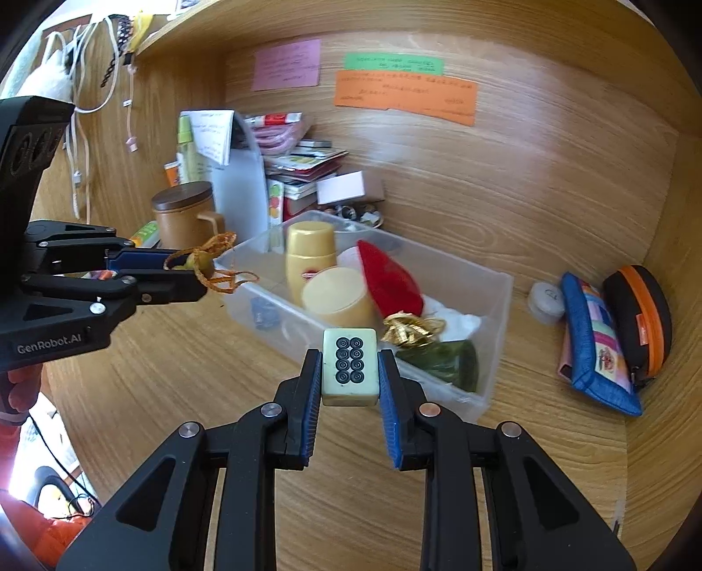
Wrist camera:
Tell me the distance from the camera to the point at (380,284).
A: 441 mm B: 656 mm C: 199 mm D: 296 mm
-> C
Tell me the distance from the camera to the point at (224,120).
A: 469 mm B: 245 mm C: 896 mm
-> B
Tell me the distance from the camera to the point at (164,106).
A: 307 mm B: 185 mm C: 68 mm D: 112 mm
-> A
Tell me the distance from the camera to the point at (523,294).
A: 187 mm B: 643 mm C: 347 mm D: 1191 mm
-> C
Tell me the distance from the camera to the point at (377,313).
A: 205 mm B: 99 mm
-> A
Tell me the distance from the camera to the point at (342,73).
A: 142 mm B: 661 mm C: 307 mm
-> C
